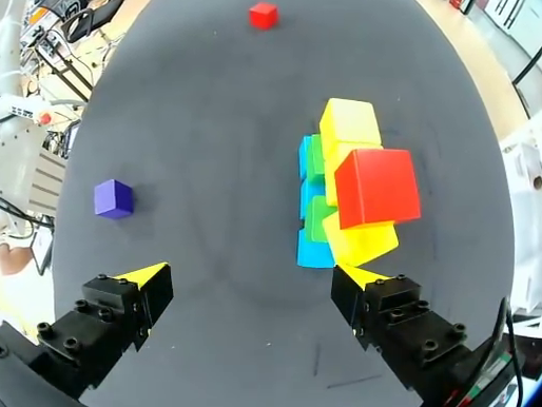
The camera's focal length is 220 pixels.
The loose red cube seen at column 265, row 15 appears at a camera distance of 22.5 cm.
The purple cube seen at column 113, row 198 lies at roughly 17.0 cm from the camera.
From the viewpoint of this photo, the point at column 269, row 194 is 20.0 cm away.
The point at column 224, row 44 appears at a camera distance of 24.3 cm.
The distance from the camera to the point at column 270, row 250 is 19.0 cm.
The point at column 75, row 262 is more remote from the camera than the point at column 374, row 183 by 10.7 cm.
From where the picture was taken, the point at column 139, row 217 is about 19.7 cm away.
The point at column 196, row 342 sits 17.3 cm from the camera.
